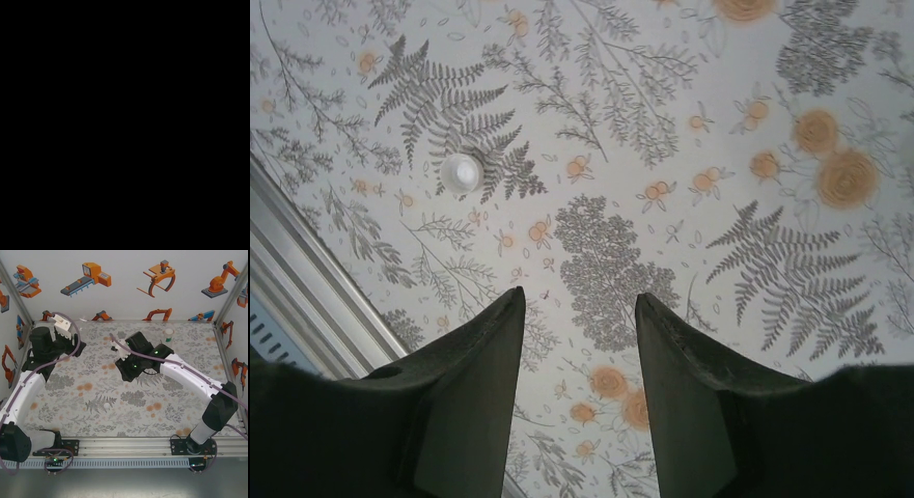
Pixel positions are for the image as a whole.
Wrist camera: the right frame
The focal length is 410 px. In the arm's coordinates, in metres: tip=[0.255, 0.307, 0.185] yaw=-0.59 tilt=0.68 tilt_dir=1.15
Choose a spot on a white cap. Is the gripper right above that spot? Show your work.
White cap: at (461, 173)
Spot straight below the gripper: (612, 228)
Gap right in the image ≈ -0.117 m
Gap up in the image ≈ 0.041 m
Image right, in the arm's axes = (cos(yaw), sin(yaw)) = (cos(-0.59), sin(-0.59)) = (0.831, -0.556)
Image up, in the arm's axes = (-sin(yaw), cos(yaw)) = (0.556, 0.831)
Move = gap right × image right + gap up × image up = -0.117 × (0.831, -0.556) + 0.041 × (0.556, 0.831) = (-0.074, 0.099) m
New position = tip + move = (0.255, 0.307) + (-0.074, 0.099) = (0.181, 0.406) m
Distance to move = √((-0.074)² + 0.099²) = 0.124 m
Lined up (within 0.02 m)? 0.124 ≥ 0.02, so no
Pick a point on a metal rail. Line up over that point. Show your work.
Metal rail: at (312, 280)
Spot straight below the gripper: (612, 228)
Gap right in the image ≈ -0.267 m
Gap up in the image ≈ -0.054 m
Image right, in the arm's axes = (cos(yaw), sin(yaw)) = (cos(-0.59), sin(-0.59)) = (0.831, -0.556)
Image up, in the arm's axes = (-sin(yaw), cos(yaw)) = (0.556, 0.831)
Move = gap right × image right + gap up × image up = -0.267 × (0.831, -0.556) + (-0.054) × (0.556, 0.831) = (-0.252, 0.104) m
New position = tip + move = (0.255, 0.307) + (-0.252, 0.104) = (0.003, 0.411) m
Distance to move = √((-0.252)² + 0.104²) = 0.273 m
Lined up before moving (within 0.02 m)? 0.273 ≥ 0.02, so no
